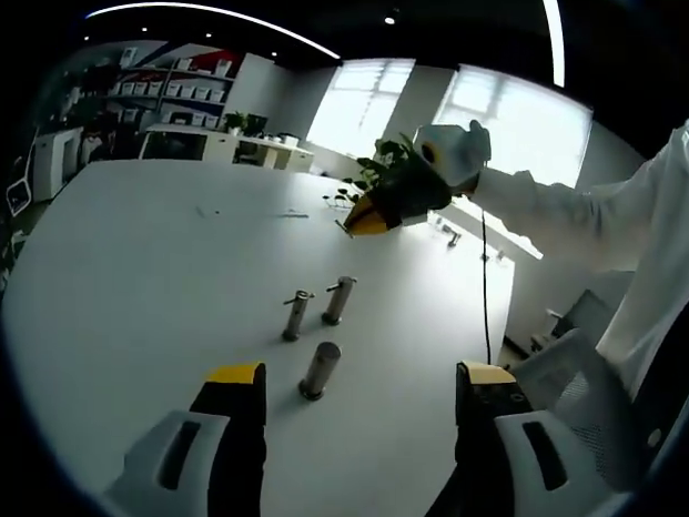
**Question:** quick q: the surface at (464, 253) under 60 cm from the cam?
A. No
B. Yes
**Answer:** A

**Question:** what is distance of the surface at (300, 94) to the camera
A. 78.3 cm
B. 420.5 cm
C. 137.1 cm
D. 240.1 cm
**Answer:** B

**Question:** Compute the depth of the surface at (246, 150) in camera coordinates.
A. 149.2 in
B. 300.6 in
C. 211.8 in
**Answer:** A

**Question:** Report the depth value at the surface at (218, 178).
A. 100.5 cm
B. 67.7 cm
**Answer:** B

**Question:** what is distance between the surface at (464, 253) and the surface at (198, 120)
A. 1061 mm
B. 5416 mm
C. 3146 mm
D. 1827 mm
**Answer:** B

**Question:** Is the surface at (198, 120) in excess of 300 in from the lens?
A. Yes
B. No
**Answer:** B

